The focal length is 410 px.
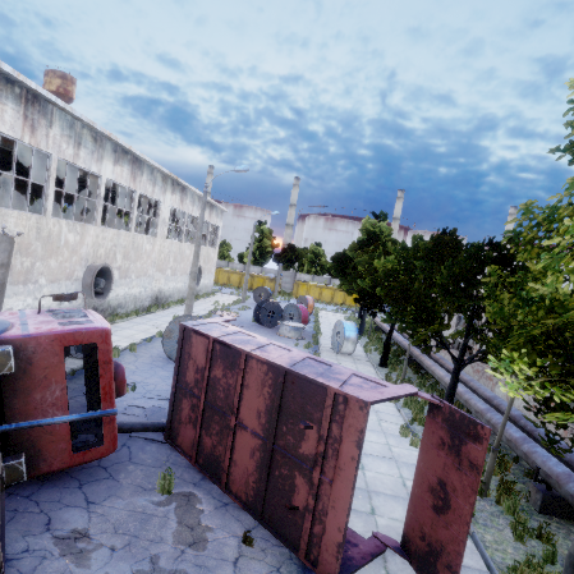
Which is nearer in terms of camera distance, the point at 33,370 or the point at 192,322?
the point at 33,370

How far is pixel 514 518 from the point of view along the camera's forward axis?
30.8ft

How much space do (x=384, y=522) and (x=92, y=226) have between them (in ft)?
61.4

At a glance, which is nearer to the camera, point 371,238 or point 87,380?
point 87,380

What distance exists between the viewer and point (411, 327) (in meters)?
14.1

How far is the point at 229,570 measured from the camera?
6.43 m

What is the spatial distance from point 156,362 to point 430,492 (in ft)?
41.7

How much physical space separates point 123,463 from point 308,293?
52.9 metres

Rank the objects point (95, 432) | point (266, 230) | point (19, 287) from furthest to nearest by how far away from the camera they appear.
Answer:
point (266, 230) → point (19, 287) → point (95, 432)

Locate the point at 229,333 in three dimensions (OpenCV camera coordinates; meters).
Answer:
(-1.43, 1.13, 9.80)

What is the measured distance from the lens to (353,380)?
7544 millimetres

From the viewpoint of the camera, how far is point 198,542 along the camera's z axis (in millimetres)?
6911

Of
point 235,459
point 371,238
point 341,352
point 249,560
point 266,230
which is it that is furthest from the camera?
point 266,230

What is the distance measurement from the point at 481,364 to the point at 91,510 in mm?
21128

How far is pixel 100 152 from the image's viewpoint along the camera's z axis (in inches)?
793

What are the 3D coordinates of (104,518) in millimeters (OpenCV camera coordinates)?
(-3310, 4183, 7012)

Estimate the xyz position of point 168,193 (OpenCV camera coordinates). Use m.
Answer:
(-8.90, -6.86, 29.88)

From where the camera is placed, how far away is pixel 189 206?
116 feet

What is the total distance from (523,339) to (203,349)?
6314mm

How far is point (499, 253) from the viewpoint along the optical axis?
11.5 m

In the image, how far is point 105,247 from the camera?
22037mm

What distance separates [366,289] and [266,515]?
16842 mm

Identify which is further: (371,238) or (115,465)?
(371,238)
